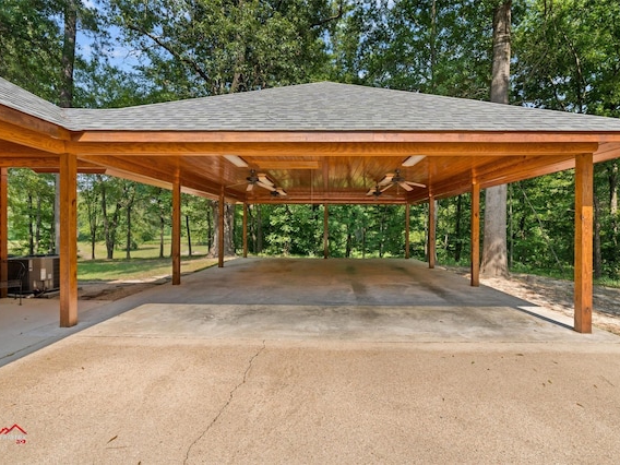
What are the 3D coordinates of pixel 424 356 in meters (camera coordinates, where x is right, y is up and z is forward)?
(1.24, -1.34, 3.13)

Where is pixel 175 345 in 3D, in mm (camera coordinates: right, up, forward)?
(-1568, -1319, 3454)

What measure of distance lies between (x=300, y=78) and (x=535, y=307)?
11.5 meters

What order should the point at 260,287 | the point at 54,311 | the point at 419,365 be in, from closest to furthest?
the point at 419,365 → the point at 54,311 → the point at 260,287

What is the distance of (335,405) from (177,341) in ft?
7.31

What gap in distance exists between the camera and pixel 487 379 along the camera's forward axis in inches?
104

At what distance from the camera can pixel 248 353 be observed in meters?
3.24

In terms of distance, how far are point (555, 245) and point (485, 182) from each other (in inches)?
461

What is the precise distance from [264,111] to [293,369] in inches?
136

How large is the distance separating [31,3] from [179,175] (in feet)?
28.6

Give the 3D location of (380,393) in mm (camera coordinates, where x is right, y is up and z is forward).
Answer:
(593, -1350, 2434)

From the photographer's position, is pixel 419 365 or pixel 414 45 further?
pixel 414 45

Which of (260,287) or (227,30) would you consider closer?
(260,287)

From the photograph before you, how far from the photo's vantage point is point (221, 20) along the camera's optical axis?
10.9 meters

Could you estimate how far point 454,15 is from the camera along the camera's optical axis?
1127 centimetres

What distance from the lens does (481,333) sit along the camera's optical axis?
12.4 feet

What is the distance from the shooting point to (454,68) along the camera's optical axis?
1049 centimetres

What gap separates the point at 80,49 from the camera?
37.2 feet

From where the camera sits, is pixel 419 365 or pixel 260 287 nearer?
pixel 419 365

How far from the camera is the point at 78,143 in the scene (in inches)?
156

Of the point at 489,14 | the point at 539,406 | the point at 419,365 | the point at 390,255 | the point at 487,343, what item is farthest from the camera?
the point at 390,255

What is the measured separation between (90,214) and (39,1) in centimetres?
1460

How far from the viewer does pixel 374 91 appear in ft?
19.4
